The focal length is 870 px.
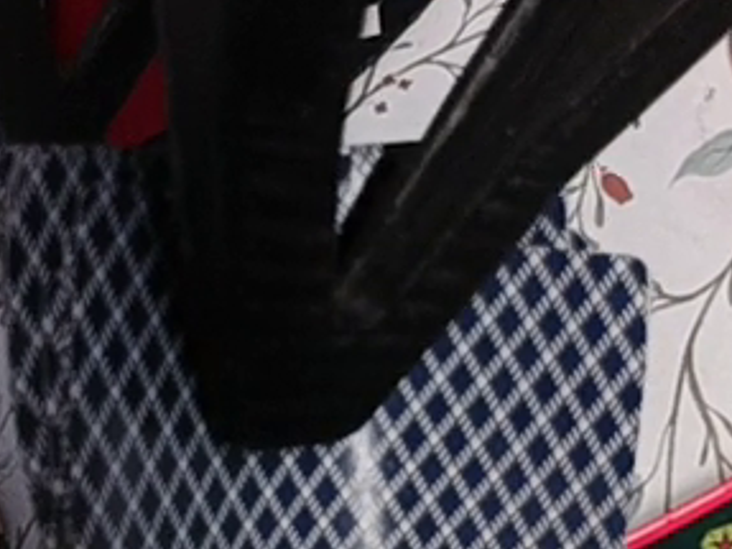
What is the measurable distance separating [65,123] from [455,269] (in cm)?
9.0

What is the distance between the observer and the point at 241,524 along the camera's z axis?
0.244 ft

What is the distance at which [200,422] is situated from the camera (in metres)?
0.075

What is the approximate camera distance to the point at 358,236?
0.074 m

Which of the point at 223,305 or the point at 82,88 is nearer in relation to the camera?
the point at 223,305

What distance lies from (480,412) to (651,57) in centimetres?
3.5

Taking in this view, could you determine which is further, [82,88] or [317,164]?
[82,88]

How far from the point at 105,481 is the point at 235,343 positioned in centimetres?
1.7

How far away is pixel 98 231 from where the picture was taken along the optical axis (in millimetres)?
70

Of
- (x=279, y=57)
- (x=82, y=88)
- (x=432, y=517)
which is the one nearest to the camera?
(x=279, y=57)

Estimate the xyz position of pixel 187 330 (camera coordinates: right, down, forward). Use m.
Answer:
(-0.015, 0.005, 0.072)

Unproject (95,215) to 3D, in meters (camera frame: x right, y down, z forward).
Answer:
(-0.022, -0.005, 0.070)

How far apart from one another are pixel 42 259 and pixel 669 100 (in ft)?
0.706

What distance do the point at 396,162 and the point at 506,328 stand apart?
18 mm

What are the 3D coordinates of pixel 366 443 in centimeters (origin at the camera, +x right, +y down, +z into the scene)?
(0.0, 1.5, 7.7)

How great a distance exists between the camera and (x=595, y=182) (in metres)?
0.238

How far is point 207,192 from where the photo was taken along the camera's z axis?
6.2cm

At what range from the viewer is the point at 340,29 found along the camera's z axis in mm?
54

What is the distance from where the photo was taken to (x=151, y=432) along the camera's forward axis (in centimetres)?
7.2

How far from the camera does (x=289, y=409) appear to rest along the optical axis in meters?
0.074

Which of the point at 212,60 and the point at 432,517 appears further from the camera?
the point at 432,517

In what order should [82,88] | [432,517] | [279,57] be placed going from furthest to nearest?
[82,88] > [432,517] > [279,57]
